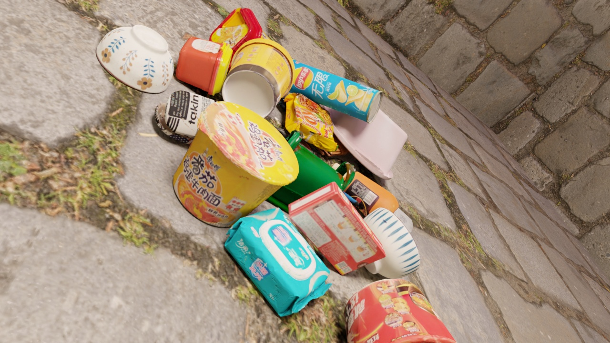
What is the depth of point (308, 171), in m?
0.632
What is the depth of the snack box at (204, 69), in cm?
75.0
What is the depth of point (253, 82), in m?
0.708
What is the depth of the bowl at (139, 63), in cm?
66.1
